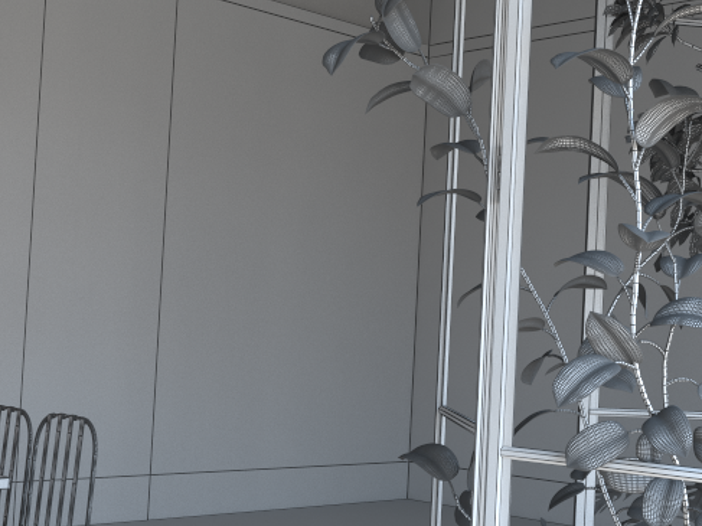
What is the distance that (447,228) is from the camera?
3234 mm

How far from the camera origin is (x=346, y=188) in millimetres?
10366

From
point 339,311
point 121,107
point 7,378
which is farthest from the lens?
point 339,311

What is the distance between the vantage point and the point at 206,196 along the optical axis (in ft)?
31.1

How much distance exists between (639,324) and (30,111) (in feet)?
14.5

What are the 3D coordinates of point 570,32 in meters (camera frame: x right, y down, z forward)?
(1.70, -1.79, 9.84)

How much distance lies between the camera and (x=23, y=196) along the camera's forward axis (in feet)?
28.0

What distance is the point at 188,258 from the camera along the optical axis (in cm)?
936

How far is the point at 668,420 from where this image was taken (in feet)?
6.68

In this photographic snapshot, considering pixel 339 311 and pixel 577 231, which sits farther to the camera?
pixel 339 311

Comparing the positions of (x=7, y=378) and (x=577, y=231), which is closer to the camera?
(x=7, y=378)

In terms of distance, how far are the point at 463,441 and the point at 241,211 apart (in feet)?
8.55

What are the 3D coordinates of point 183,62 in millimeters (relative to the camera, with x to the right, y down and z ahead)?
(-1180, -1428, 9357)

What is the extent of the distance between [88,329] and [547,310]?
21.5ft

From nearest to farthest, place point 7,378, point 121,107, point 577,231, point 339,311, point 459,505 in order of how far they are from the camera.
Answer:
point 459,505 < point 7,378 < point 121,107 < point 577,231 < point 339,311

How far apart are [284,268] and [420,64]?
228 centimetres

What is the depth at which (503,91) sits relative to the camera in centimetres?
245

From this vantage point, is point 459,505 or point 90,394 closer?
point 459,505

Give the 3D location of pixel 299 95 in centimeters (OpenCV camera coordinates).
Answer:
(-39, -130, 1006)

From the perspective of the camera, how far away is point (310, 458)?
10.1 metres

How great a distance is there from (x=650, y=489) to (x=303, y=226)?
7.97m

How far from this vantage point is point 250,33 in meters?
9.75

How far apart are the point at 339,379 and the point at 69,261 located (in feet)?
8.29
